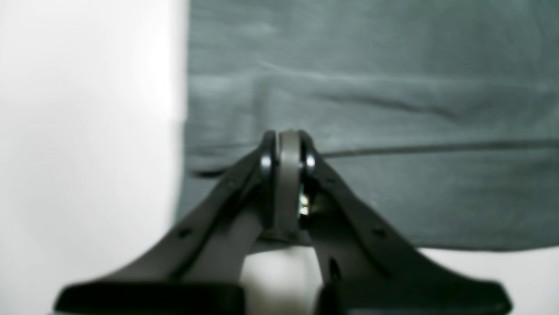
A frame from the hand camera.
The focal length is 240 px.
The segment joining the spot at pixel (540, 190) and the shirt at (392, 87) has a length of 115 mm.
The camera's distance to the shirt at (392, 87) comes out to 147 mm.
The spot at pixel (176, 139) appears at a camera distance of 150 mm.
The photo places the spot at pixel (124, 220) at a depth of 151 mm.
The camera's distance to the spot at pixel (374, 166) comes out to 150 mm.
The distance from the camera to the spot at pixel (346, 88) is 148 mm.
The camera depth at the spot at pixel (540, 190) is 147 mm.
